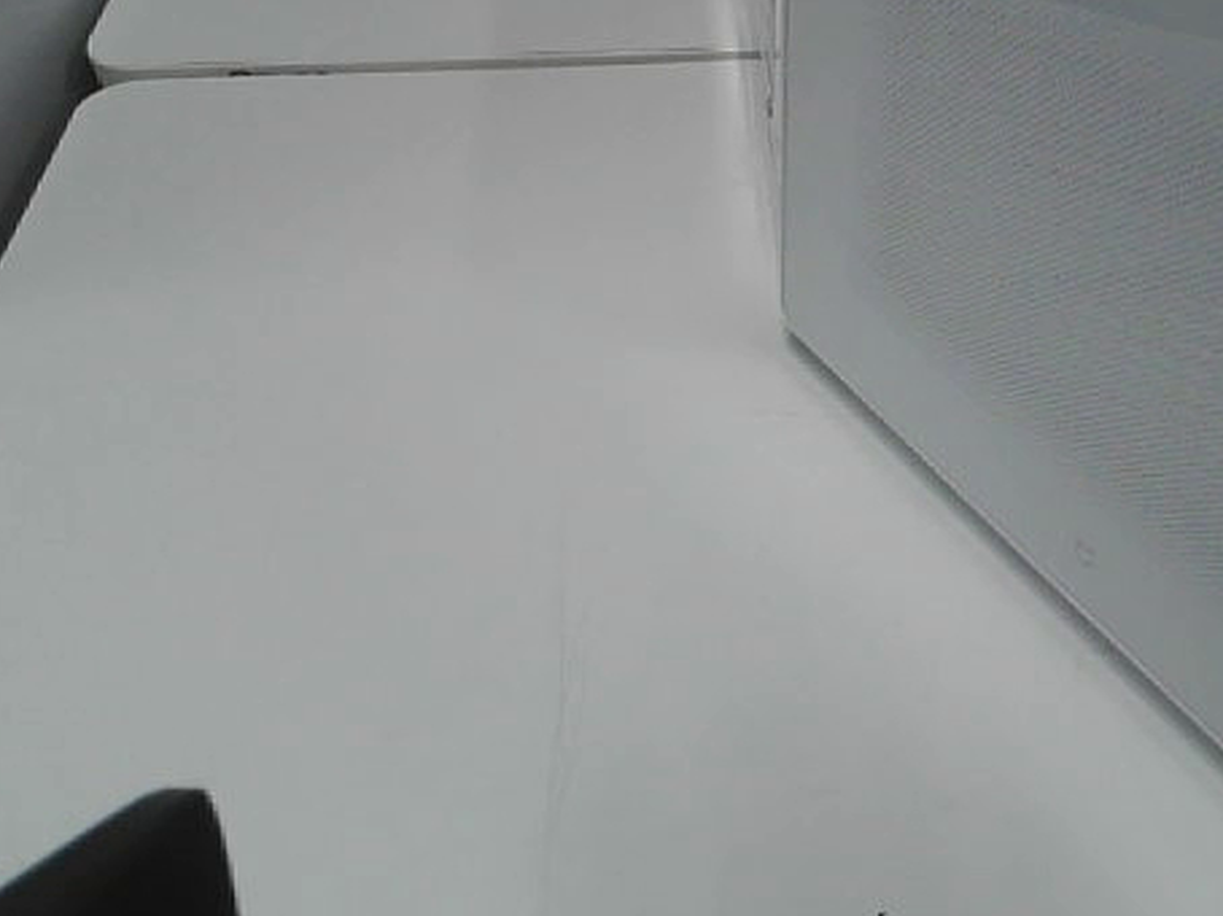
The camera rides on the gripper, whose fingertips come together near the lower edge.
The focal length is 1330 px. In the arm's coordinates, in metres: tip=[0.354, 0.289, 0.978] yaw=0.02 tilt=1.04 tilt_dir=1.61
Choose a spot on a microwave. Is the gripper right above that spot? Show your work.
Microwave: pixel (1208, 303)
Spot straight below the gripper: below the image
Error right in the image ≈ 0.112 m
Error up in the image ≈ 0.210 m
Image right, in the arm's axes = (cos(yaw), sin(yaw)) = (cos(0.02), sin(0.02)) = (1.000, 0.020)
Image up, in the arm's axes = (-sin(yaw), cos(yaw)) = (-0.020, 1.000)
Move = error right · image right + error up · image up = 0.112 · (1.000, 0.020) + 0.210 · (-0.020, 1.000) = (0.108, 0.212) m
Target = tip + move = (0.354, 0.289) + (0.108, 0.212) = (0.462, 0.501) m
Distance to move = √(0.108² + 0.212²) = 0.238 m
Lined up (within 0.02 m)? 0.238 ≥ 0.02, so no
